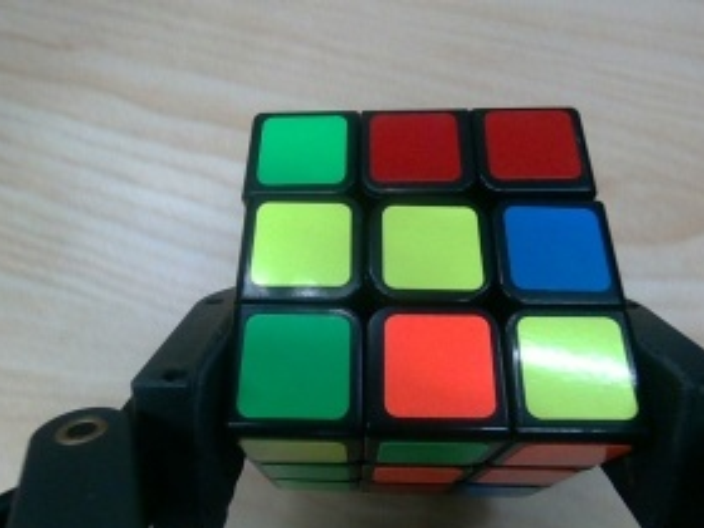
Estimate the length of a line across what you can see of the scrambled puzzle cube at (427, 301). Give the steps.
Actual span ≈ 5.2 cm
Edges: (240, 301), (622, 301)
Span in the image = 622 - 240 = 382 px
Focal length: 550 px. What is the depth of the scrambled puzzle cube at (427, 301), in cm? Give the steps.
Depth = focal length · actual span / span in the image = 550 · 5.2 / 382 = 7.5 cm
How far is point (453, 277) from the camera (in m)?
0.075
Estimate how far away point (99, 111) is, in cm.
17.4
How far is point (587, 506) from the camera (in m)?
0.129
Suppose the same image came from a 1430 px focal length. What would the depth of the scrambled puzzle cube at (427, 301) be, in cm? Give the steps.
Depth = focal length · actual span / span in the image = 1430 · 5.2 / 382 = 19.5 cm
